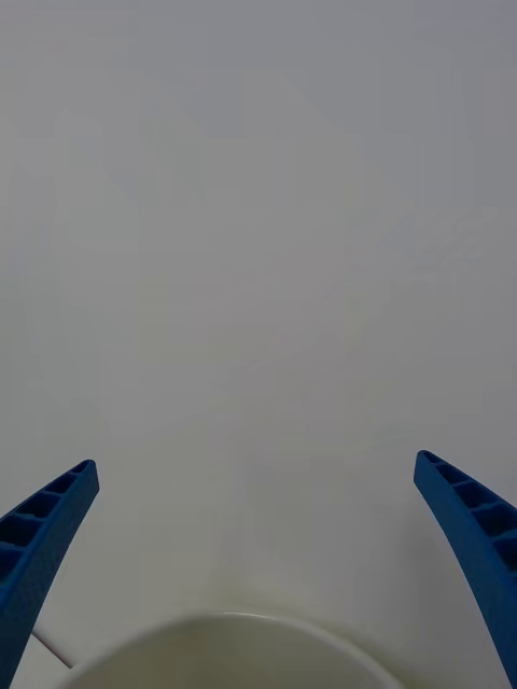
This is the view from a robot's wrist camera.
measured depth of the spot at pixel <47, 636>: 12.0 inches
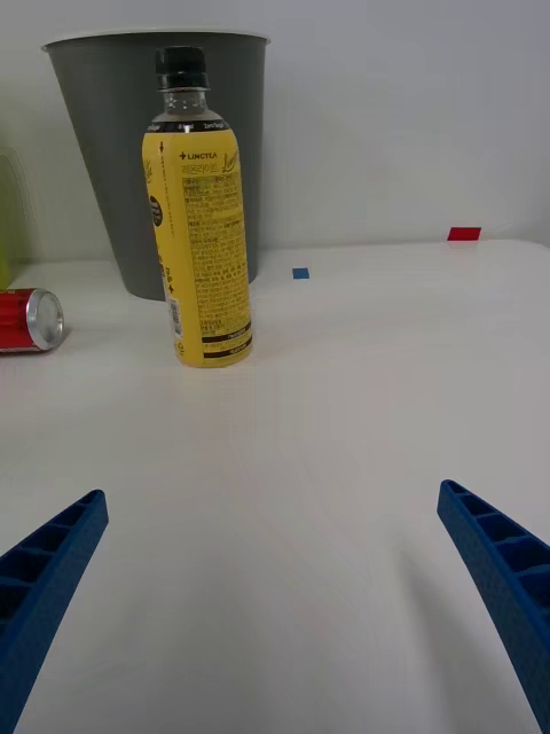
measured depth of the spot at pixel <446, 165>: 22.5 inches
